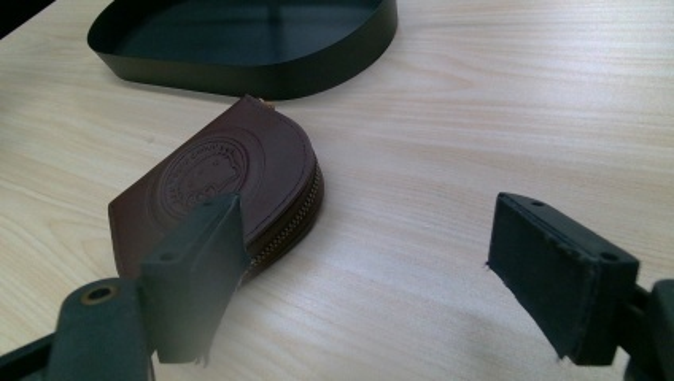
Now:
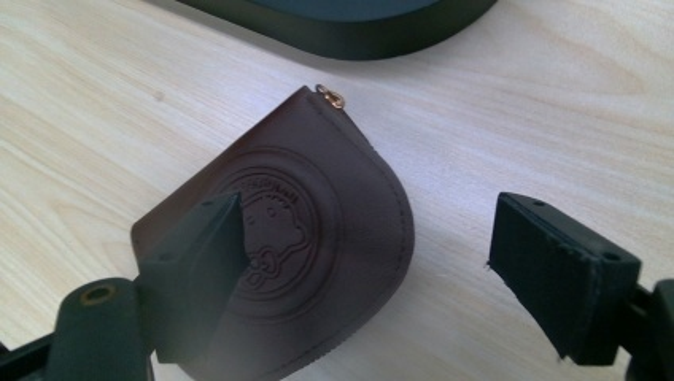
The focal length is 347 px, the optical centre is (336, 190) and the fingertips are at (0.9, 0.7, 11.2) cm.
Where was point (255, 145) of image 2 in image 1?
[209, 130]
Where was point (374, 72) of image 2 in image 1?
[302, 103]
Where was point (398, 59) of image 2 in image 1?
[317, 95]
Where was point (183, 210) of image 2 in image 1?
[151, 181]
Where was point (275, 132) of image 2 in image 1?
[224, 120]
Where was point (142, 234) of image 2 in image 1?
[117, 208]
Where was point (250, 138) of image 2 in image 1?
[206, 129]
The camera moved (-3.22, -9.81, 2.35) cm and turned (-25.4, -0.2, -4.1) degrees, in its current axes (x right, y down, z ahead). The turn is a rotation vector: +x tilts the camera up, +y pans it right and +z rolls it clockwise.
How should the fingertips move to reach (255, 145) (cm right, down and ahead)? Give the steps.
Same point in image 1: (209, 130)
Lens distortion: small
Corrected for the turn = (209, 130) rotated by (25.4, 0.2, 4.1) degrees = (195, -67)
Shift in y = -67 − 145 = -212 px
Pixels from centre = -67 − 190 = -257 px
Depth = (focal length × move down − pixels from centre × move ahead) ÷ shift = (347 × (-9.81) − (-257) × 2.35) ÷ (-212) = (-3404.07 − (-603.95)) ÷ (-212) = -2800.12 ÷ (-212) = 13.2 cm
Right of the camera = (x − centre x) × depth ÷ focal length = (255 − 336) × 13.2 ÷ 347 = -3.1 cm
Down from the camera = (y − centre y) × depth ÷ focal length = (145 − 190) × 13.2 ÷ 347 = -1.7 cm
Offset = (right, down, depth) − fingertips = (-3.1, -1.7, 13.2) − (0.9, 0.7, 11.2) = (-4.0, -2.4, 2.0) cm
If I closed now, would that point be between the fingertips? no
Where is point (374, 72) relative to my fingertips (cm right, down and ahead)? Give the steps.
Same point in image 1: (302, 103)
Lens distortion: small
Corrected for the turn = (302, 103) rotated by (25.4, 0.2, 4.1) degrees = (309, -99)
Shift in y = -99 − 72 = -171 px
Pixels from centre = -99 − 190 = -289 px
Depth = (focal length × move down − pixels from centre × move ahead) ÷ shift = (347 × (-9.81) − (-289) × 2.35) ÷ (-171) = (-3404.07 − (-679.15)) ÷ (-171) = -2724.92 ÷ (-171) = 15.9 cm
Right of the camera = (x − centre x) × depth ÷ focal length = (374 − 336) × 15.9 ÷ 347 = 1.7 cm
Down from the camera = (y − centre y) × depth ÷ focal length = (72 − 190) × 15.9 ÷ 347 = -5.4 cm
Offset = (right, down, depth) − fingertips = (1.7, -5.4, 15.9) − (0.9, 0.7, 11.2) = (0.8, -6.1, 4.7) cm
If I closed now, would that point be between the fingertips? no
